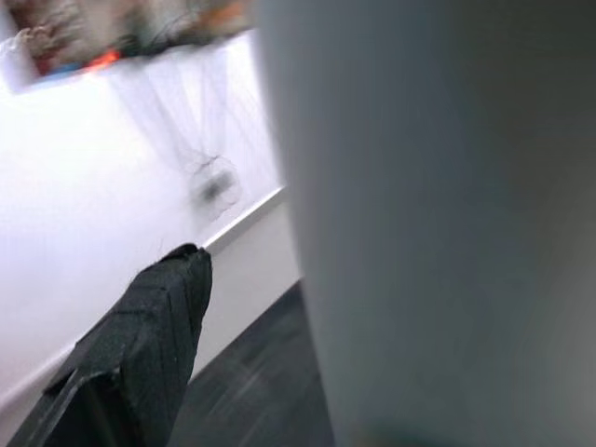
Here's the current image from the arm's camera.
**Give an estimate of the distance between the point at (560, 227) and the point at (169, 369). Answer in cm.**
7.5

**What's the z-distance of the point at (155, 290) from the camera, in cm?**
7.9

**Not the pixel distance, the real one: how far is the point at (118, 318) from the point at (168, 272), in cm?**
1.9

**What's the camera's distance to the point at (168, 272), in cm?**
8.7

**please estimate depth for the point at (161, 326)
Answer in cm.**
7.1

